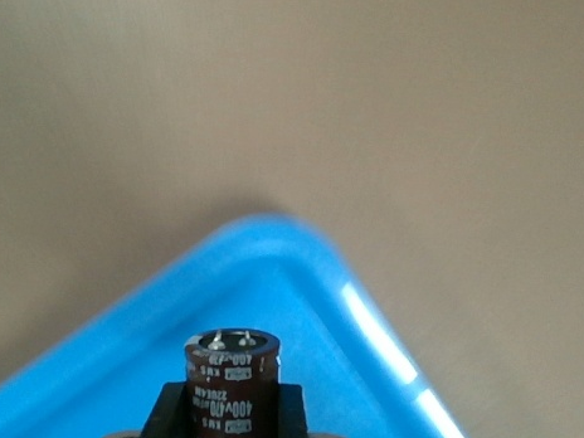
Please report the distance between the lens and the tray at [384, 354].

21cm.

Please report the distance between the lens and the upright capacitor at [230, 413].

13cm.

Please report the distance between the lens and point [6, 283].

22cm.

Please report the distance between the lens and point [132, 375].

22cm.

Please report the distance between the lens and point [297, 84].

23cm.

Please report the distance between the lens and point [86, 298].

22cm.

